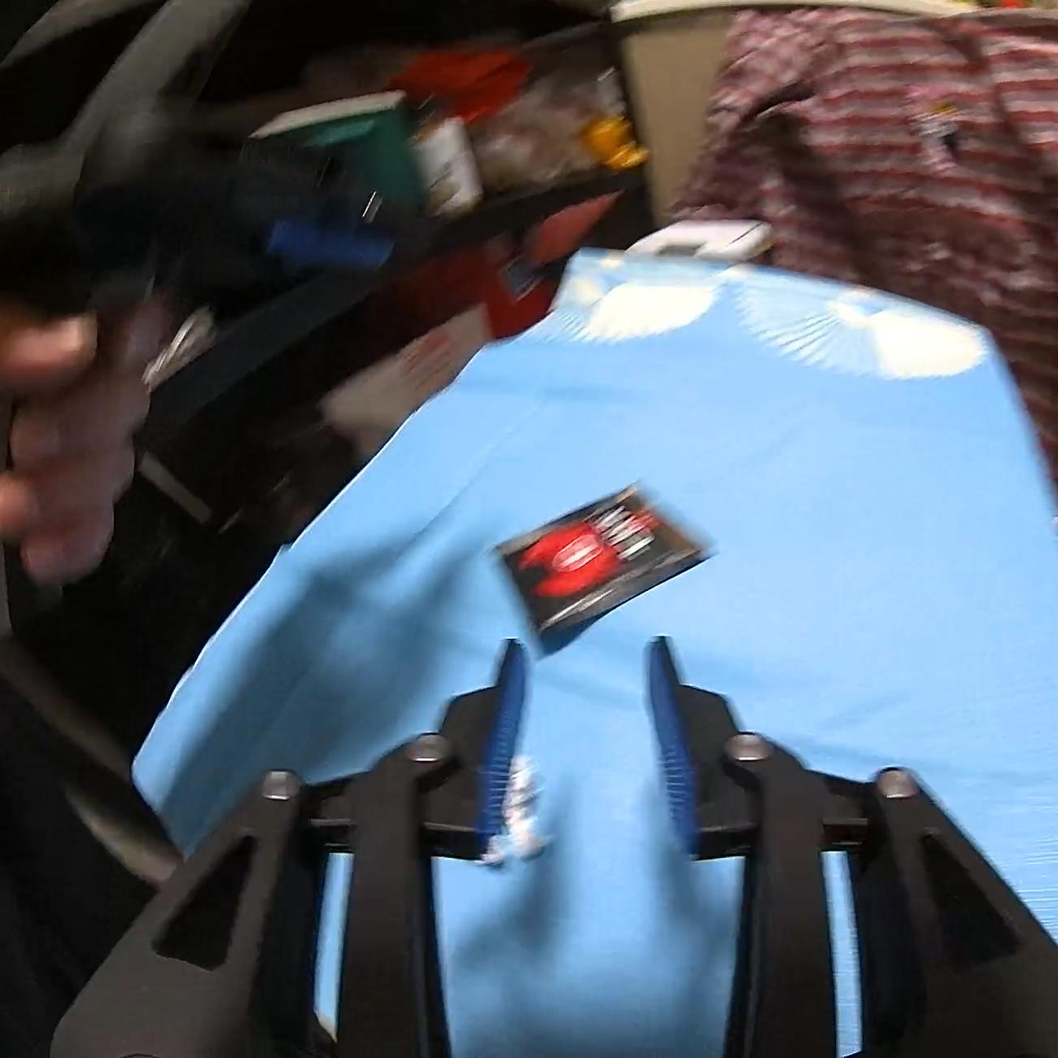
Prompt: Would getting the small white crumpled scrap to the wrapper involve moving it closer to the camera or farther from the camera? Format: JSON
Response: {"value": "farther"}

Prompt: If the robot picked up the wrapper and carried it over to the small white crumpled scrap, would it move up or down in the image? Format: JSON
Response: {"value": "down"}

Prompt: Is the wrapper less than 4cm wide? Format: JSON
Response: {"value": false}

